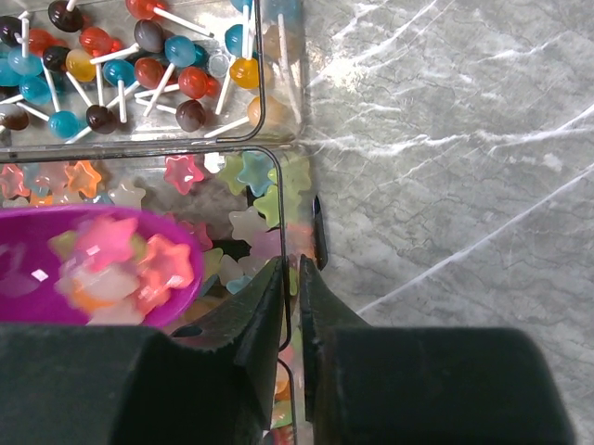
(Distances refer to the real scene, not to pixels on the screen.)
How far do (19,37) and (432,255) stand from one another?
23.8 centimetres

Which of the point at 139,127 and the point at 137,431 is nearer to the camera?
the point at 137,431

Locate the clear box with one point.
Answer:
[298,185]

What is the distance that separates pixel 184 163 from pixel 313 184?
68 millimetres

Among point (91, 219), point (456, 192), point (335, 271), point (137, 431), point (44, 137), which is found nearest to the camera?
point (137, 431)

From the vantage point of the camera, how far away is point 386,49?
16.1cm

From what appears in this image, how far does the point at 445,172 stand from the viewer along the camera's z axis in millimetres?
167

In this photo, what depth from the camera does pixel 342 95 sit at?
0.170 m

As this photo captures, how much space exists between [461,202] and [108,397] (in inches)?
6.42

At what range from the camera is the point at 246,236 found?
7.50 inches

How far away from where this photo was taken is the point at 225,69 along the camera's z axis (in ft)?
0.589

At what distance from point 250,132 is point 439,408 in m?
0.169

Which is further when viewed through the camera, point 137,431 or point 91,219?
point 91,219

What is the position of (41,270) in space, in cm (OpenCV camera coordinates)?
(-10.7, 2.0, 14.7)

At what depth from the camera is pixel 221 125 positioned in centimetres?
18.7

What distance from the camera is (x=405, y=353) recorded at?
0.033 meters

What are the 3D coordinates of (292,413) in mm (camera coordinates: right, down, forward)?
(-6, 103, 193)

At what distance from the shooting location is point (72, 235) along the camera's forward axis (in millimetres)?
144
